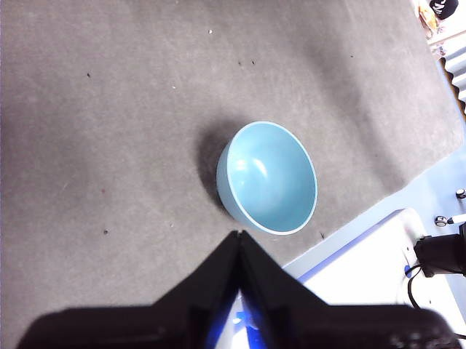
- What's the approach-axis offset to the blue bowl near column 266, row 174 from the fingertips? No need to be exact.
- 26 cm
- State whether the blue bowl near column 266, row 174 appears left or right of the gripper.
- Right
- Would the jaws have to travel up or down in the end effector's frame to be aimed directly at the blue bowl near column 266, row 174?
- Down
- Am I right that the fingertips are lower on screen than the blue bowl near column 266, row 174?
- Yes
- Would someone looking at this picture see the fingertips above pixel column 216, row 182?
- No
